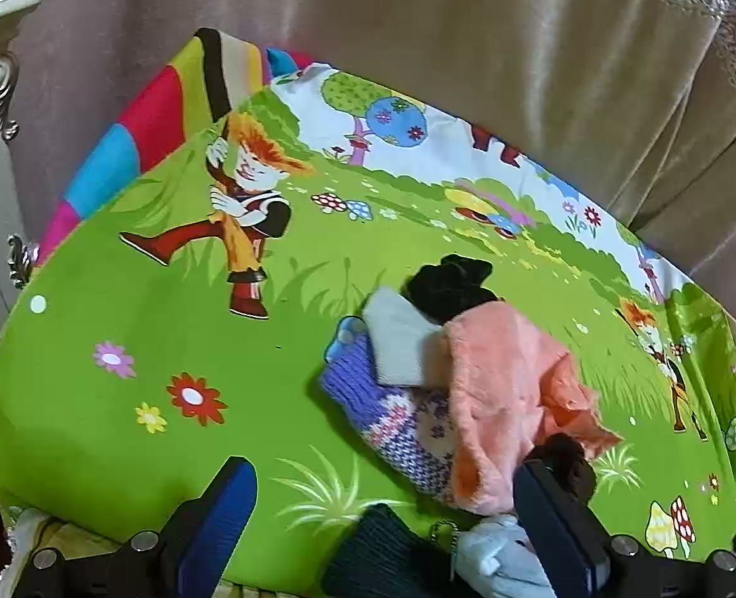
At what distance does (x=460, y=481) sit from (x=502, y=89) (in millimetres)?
561

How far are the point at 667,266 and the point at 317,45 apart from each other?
75.3 centimetres

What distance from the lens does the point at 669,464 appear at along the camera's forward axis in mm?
310

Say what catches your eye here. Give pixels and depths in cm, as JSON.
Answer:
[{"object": "dark green knit", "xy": [391, 559], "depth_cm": 16.3}, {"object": "purple knit", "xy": [384, 419], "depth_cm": 20.4}, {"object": "pink fluffy cloth", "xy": [492, 387], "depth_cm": 19.2}, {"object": "grey cloth", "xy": [400, 343], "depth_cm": 23.2}, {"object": "green cartoon sheet", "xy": [137, 362], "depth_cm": 18.1}]

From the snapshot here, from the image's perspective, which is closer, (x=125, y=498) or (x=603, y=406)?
(x=125, y=498)

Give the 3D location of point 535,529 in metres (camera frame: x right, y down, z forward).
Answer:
(0.044, 0.059, 0.082)

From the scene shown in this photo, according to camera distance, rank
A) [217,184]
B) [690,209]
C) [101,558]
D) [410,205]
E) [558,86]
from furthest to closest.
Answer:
1. [690,209]
2. [558,86]
3. [410,205]
4. [217,184]
5. [101,558]

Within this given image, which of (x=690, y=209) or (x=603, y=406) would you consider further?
(x=690, y=209)

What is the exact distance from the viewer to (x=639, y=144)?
1.685 feet

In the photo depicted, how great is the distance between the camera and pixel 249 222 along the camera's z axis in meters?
0.32

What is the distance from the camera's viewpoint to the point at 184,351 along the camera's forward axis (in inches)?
8.40

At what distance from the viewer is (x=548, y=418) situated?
0.23m

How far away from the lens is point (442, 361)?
0.739 ft

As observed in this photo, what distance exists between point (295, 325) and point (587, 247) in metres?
0.57

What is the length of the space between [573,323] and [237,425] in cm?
38.1

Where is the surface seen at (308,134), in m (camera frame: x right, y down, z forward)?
(-0.081, -0.223, 0.491)

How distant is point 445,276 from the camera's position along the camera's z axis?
0.29 m

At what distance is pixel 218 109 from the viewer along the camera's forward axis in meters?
0.32
